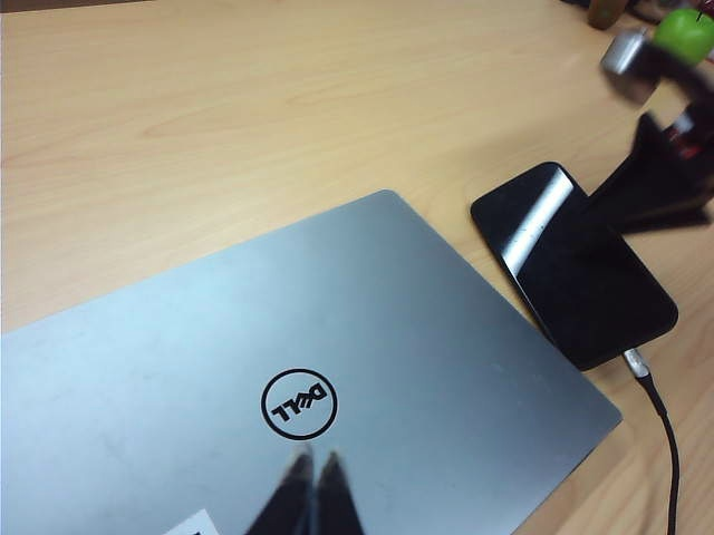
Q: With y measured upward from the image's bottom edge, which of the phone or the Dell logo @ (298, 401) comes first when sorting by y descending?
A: The phone.
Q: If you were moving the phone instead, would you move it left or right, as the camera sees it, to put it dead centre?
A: Left.
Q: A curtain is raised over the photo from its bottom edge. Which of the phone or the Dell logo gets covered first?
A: The Dell logo.
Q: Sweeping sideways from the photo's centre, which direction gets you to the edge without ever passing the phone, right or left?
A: Left.
